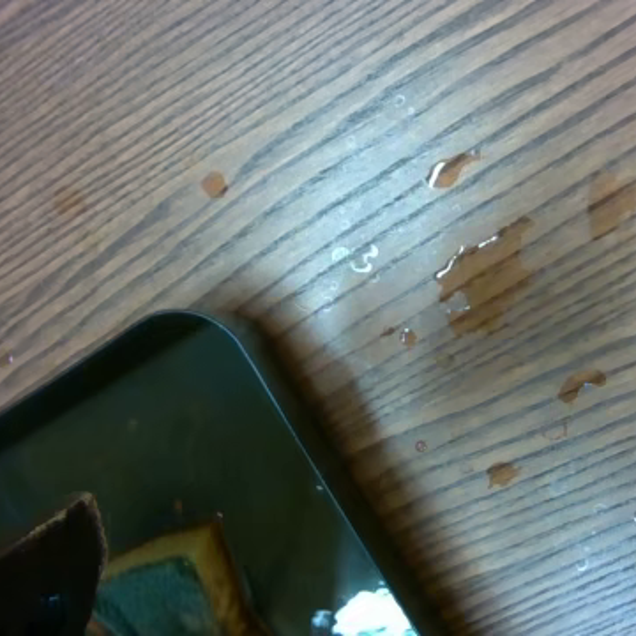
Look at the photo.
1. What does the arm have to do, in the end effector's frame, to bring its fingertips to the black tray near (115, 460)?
left by 0.11 metres; down by 0.08 metres; forward by 0.12 metres
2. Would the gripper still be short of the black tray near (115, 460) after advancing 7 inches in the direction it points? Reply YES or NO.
NO
